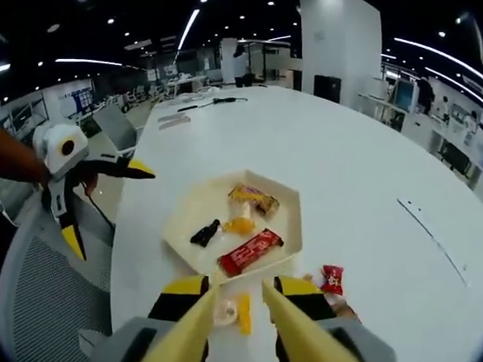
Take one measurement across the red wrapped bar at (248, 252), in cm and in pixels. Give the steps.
Real size ≈ 8.6 cm
Opposite edges: (223, 269), (277, 235)
Size in the image = √((277 − 223)² + (269 − 235)²) = 64 px
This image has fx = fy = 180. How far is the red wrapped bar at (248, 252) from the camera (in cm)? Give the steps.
Depth = focal length × real size ÷ size in the image = 180 × 8.6 ÷ 64 = 24.2 cm
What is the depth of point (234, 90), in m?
1.36
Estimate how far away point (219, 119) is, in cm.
72.5
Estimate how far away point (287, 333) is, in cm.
5.9
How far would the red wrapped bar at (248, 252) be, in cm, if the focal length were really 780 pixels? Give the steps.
Depth = focal length × real size ÷ size in the image = 780 × 8.6 ÷ 64 = 104.8 cm
